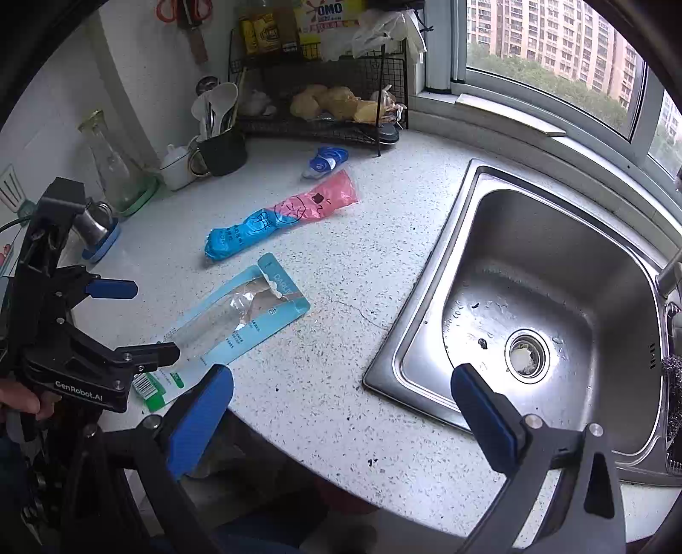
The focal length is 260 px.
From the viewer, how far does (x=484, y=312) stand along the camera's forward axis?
0.405 meters

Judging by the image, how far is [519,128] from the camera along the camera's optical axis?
304 millimetres

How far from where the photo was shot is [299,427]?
18.0 centimetres

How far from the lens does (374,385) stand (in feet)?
0.617

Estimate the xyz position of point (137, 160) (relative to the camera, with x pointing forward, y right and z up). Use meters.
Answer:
(0.396, -0.472, 0.294)

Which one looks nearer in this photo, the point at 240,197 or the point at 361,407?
the point at 361,407

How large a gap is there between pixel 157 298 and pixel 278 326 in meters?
0.185

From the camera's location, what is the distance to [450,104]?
34.5 cm

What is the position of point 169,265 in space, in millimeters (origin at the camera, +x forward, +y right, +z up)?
(298, -241, 33)

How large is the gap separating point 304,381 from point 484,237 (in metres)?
0.366

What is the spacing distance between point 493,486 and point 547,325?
0.366 metres

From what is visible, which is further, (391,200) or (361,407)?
(391,200)

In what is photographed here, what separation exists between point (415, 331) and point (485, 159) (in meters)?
0.344

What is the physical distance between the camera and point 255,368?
21.1cm

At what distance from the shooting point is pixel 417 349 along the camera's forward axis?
0.667 feet

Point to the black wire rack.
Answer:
(319, 123)

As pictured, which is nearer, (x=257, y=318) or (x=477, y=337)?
(x=257, y=318)

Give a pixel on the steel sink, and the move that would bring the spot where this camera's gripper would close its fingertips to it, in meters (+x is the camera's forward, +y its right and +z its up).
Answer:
(554, 307), offset (0.253, 0.412, 0.001)

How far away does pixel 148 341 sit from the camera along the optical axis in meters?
0.237
